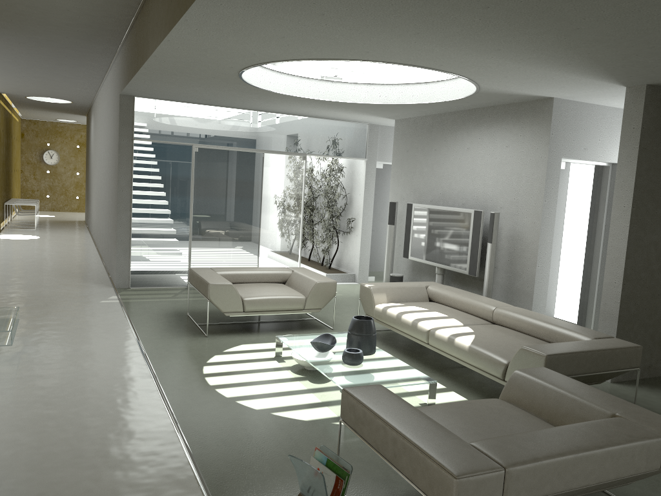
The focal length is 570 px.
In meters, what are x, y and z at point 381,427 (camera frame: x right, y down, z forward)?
(0.24, 0.85, 2.71)

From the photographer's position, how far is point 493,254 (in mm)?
6289

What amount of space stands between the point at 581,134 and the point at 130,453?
5359mm

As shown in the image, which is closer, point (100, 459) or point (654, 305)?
point (100, 459)

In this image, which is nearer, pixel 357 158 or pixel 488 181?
pixel 488 181

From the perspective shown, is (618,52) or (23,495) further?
(618,52)

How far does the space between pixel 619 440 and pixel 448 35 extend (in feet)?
8.75

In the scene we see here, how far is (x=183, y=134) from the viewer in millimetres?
8272

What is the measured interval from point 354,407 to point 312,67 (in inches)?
182

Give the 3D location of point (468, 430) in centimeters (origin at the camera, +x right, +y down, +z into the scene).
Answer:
(72, 96, 300)

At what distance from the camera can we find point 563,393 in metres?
3.27

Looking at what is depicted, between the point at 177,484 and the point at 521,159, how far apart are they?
494 cm

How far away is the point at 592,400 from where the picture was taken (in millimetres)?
3137

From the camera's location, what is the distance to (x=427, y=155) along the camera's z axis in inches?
314

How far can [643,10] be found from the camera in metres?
3.10

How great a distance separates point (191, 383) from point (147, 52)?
305 centimetres

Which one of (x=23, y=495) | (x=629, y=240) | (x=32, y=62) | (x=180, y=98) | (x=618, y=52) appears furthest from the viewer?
(x=32, y=62)

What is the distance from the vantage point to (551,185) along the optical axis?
239 inches

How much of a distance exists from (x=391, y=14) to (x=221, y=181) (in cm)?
548

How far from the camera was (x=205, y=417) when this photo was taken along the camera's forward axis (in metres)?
3.98

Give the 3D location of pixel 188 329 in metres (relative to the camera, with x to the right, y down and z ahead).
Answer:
(-1.55, 0.88, 6.23)

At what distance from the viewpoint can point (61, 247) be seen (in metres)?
12.0

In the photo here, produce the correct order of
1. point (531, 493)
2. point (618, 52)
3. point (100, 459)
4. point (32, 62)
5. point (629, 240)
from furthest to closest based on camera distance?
point (32, 62) → point (629, 240) → point (618, 52) → point (100, 459) → point (531, 493)
